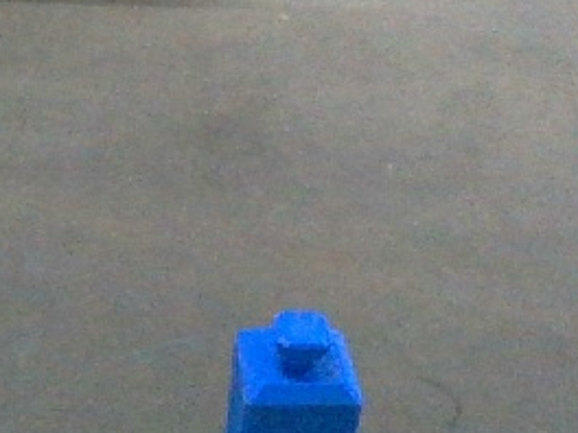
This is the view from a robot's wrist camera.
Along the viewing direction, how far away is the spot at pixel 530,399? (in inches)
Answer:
18.2 inches.
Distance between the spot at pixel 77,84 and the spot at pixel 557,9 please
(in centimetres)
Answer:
66.7 centimetres.
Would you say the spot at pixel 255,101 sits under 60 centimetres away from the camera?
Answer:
No.
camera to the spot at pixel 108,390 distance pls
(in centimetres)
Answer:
42.6 centimetres.
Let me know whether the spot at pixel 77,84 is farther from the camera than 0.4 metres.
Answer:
Yes.
